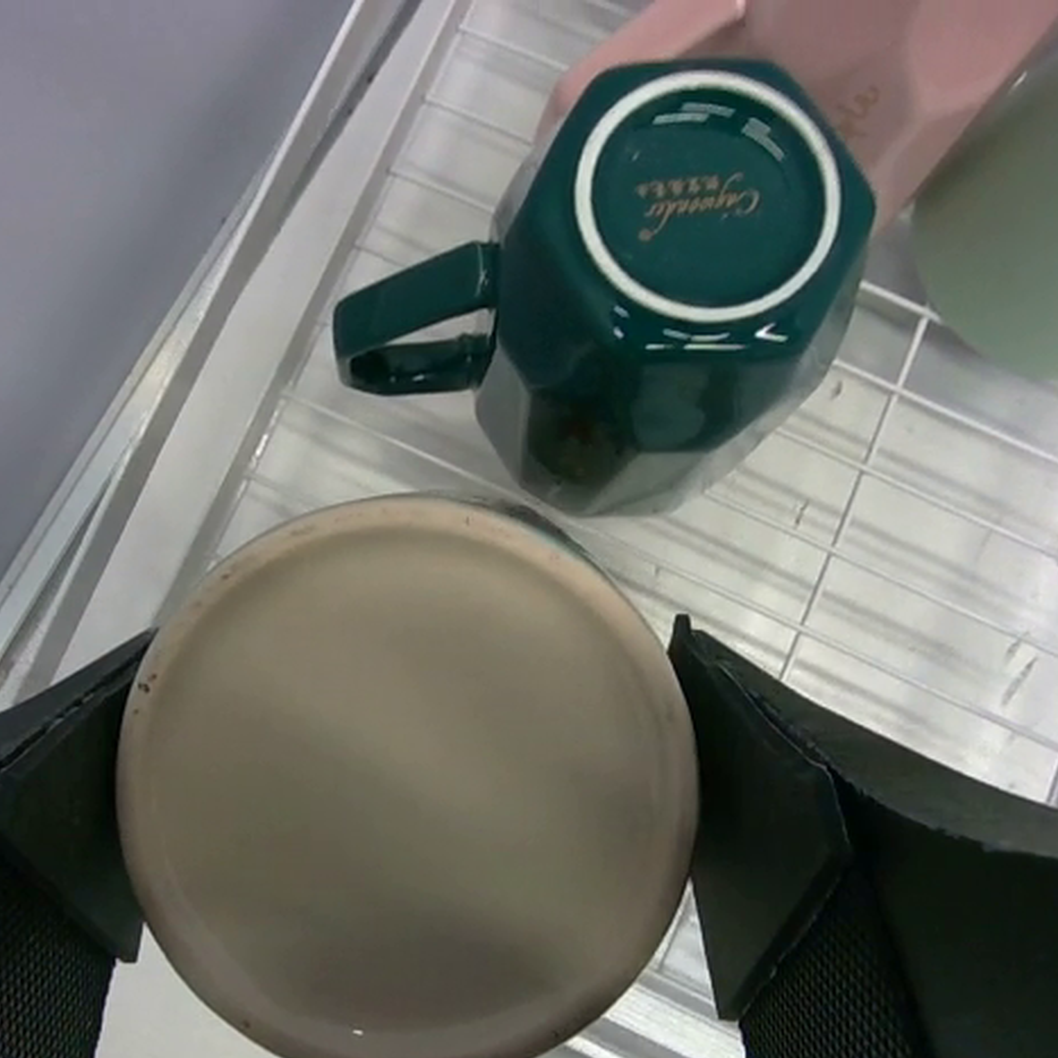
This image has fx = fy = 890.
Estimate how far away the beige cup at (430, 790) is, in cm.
11.0
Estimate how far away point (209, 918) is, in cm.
10.7
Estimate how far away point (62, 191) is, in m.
0.254
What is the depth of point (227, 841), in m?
0.108
